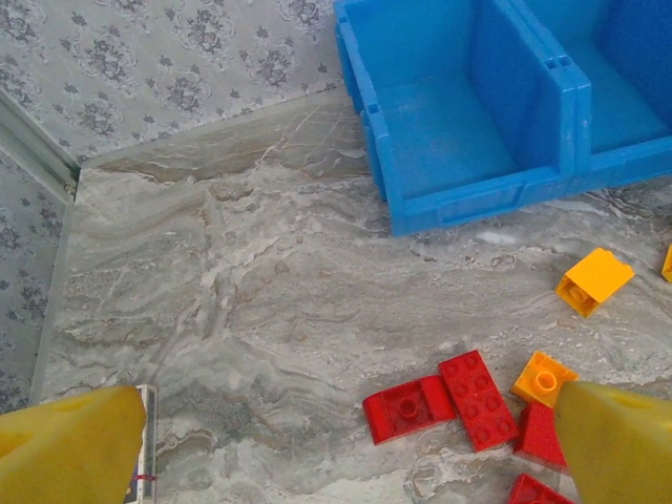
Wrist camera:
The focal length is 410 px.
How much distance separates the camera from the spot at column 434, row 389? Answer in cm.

29.7 centimeters

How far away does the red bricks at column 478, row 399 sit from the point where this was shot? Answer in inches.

11.4 inches

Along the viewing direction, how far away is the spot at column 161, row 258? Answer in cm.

42.5 centimeters

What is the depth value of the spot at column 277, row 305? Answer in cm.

37.5 centimeters

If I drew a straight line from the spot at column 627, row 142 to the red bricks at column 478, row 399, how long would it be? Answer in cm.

30.4 centimeters

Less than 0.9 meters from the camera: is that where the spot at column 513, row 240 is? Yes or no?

Yes

